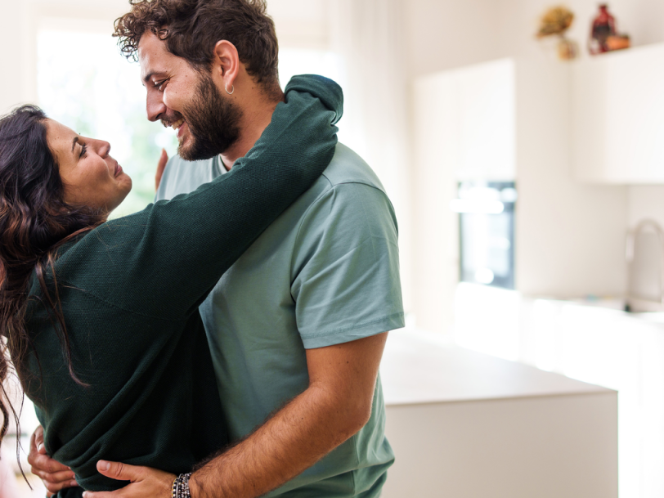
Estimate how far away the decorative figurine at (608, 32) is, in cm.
419.5
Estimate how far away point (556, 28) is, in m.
4.340
